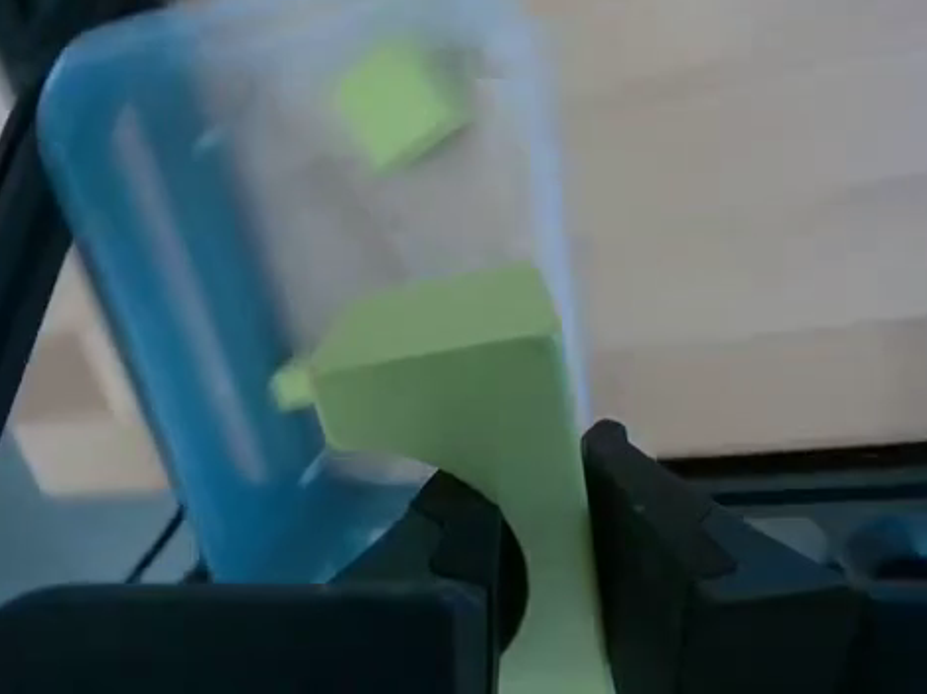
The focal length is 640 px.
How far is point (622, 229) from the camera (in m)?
0.231
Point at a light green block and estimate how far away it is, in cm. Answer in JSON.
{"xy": [399, 105], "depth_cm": 23.9}
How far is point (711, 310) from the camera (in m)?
0.231
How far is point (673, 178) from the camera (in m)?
0.220
